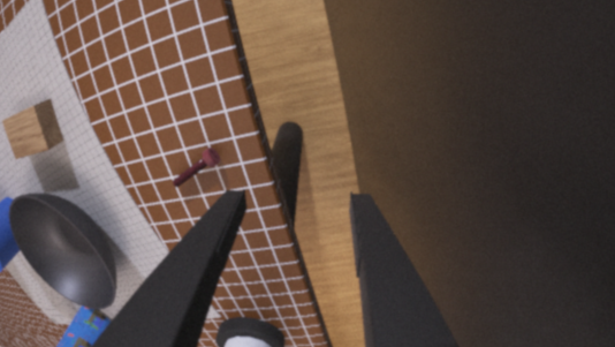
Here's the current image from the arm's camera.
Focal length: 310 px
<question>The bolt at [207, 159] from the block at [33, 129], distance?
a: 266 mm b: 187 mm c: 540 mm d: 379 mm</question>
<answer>b</answer>
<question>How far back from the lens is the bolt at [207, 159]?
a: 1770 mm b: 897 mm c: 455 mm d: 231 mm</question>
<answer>d</answer>
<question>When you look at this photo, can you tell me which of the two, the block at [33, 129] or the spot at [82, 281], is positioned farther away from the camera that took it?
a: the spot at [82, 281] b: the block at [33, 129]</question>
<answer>a</answer>
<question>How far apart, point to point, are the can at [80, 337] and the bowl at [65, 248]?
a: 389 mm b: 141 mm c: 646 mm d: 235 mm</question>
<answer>b</answer>
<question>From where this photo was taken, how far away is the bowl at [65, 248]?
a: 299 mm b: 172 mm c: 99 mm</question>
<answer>a</answer>
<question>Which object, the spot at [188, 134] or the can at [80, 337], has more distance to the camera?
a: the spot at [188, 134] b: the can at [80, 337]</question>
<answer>b</answer>
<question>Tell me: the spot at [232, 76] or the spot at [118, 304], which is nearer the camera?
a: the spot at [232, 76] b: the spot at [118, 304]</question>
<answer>a</answer>
